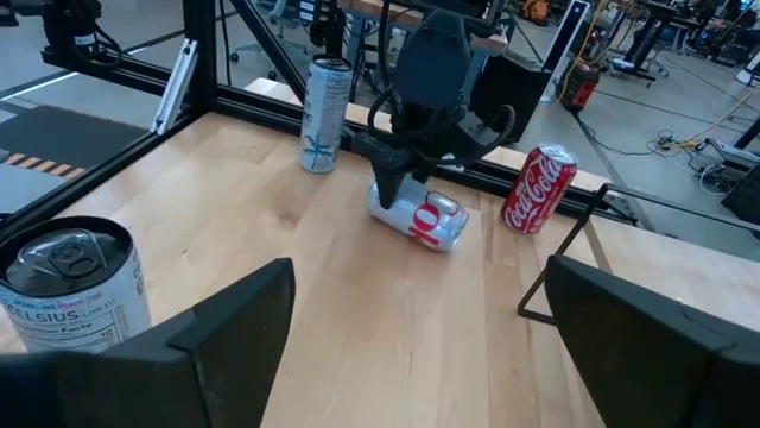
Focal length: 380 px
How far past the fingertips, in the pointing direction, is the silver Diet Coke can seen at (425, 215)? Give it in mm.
roughly 332 millimetres

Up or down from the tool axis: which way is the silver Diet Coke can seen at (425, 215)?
down

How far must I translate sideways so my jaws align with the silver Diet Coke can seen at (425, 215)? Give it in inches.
right: 1.8 inches

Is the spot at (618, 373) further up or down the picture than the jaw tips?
down

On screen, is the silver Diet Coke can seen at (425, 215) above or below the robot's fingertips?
above

